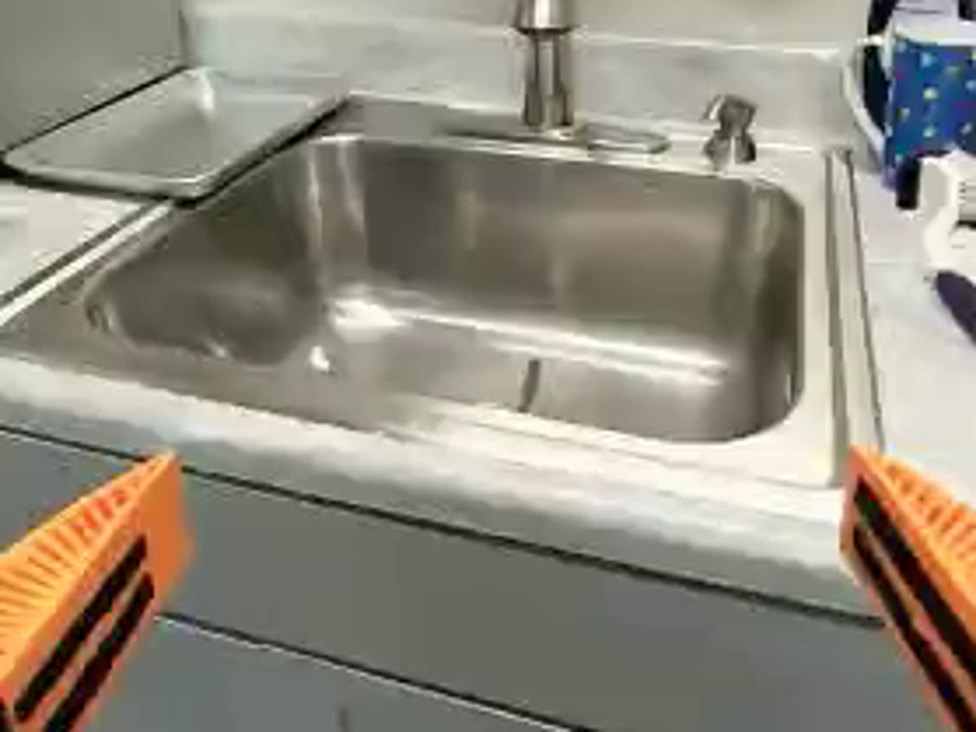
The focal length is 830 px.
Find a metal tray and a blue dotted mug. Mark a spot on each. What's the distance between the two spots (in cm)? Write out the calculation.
Metal tray: at (183, 134), depth ≈ 91.4 cm
Blue dotted mug: at (939, 57), depth ≈ 70.0 cm
Gap in the image plane ≈ 72.3 cm
Depth gap = 91.4 - 70.0 = 21.4 cm
Straight-line distance = sqrt(gap in the image plane^2 + depth gap^2) = sqrt(72.3^2 + 21.4^2) = 75.4 cm
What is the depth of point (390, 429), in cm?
50.1
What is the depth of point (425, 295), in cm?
96.3
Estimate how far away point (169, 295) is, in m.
0.74
